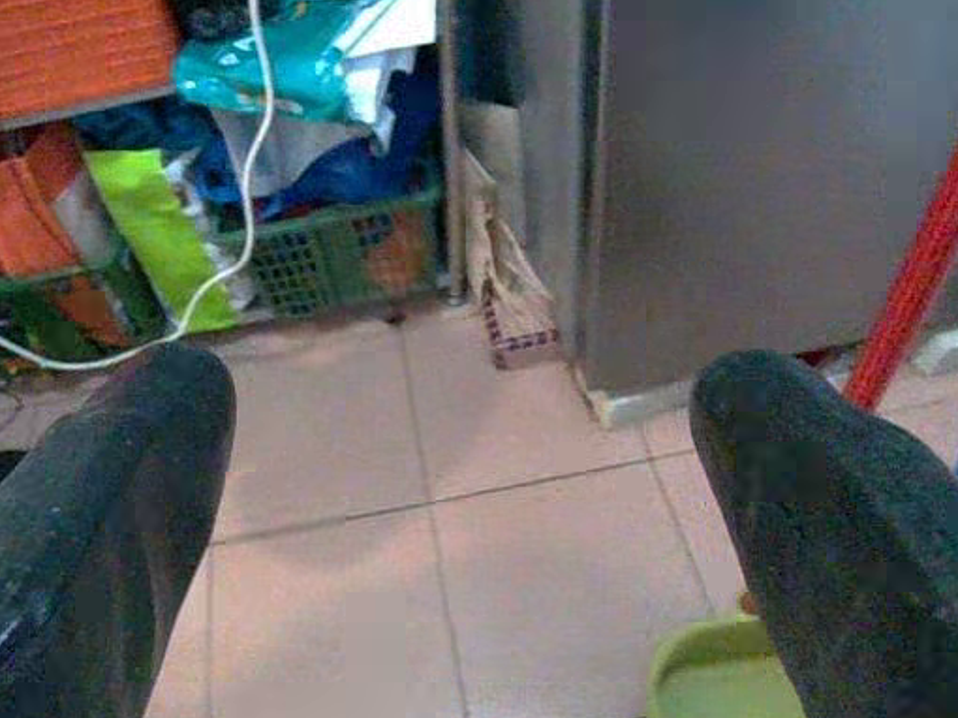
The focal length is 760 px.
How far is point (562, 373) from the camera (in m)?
1.056
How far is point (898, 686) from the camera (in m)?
0.063
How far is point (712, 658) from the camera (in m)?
0.790
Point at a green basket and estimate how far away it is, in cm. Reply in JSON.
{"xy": [340, 256], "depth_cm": 101.7}
